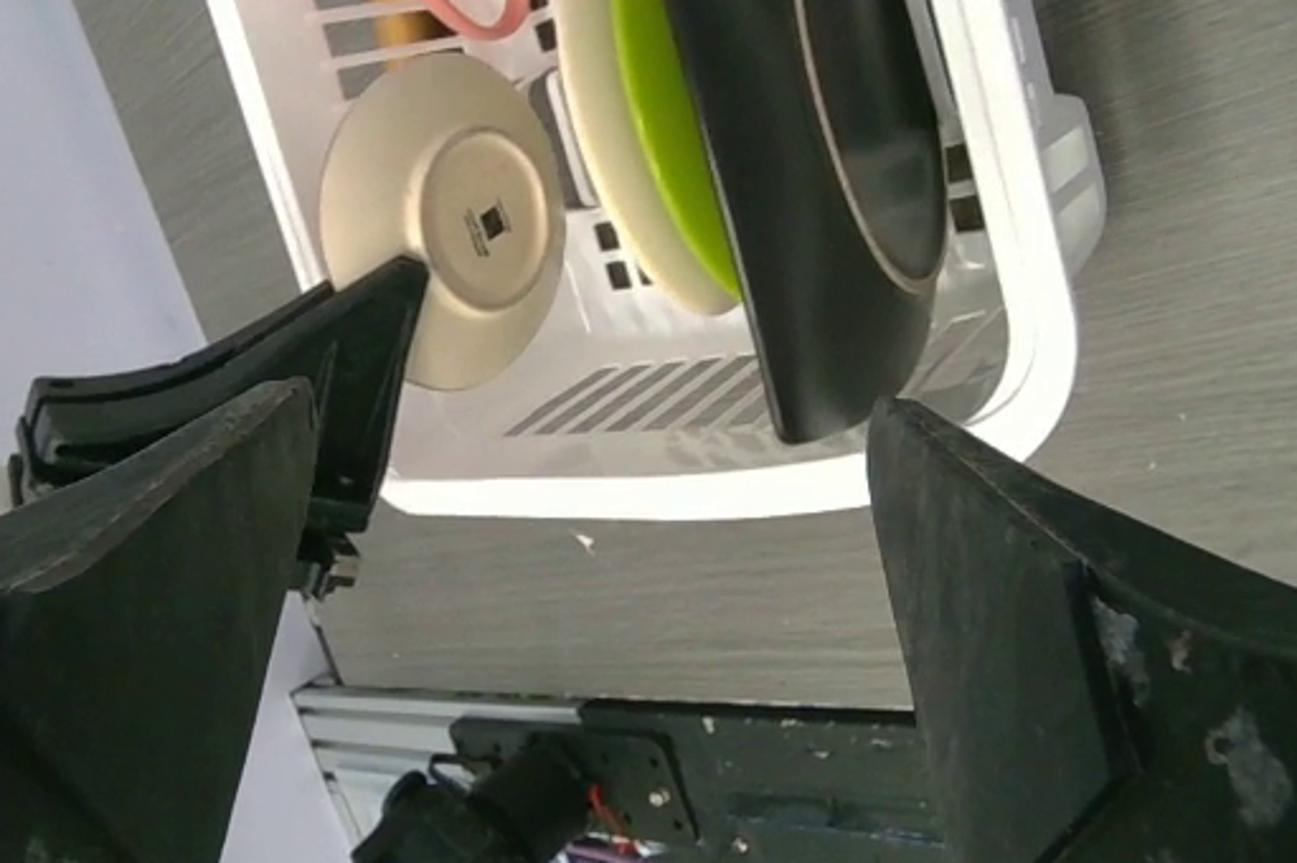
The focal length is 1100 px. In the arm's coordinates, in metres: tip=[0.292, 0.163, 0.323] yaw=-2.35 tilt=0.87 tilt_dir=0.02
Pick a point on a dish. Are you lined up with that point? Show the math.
Dish: at (437, 166)
Where the gripper would land if lowered straight down: (1025, 206)
Offset right in the picture ≈ -0.188 m
Offset up in the picture ≈ -0.013 m, ignoring height (the point only appears above the landing spot because of the viewpoint)
Picture right, in the arm's axes = (cos(yaw), sin(yaw)) = (cos(-2.35), sin(-2.35)) = (-0.703, -0.711)
Picture up, in the arm's axes = (-sin(yaw), cos(yaw)) = (0.711, -0.703)
Move = offset right × picture right + offset up × picture up = -0.188 × (-0.703, -0.711) + (-0.013) × (0.711, -0.703) = (0.123, 0.143) m
Target = tip + move = (0.292, 0.163) + (0.123, 0.143) = (0.415, 0.306) m
Length of the move = √(0.123² + 0.143²) = 0.189 m
Lined up (within 0.02 m)? 0.189 ≥ 0.02, so no
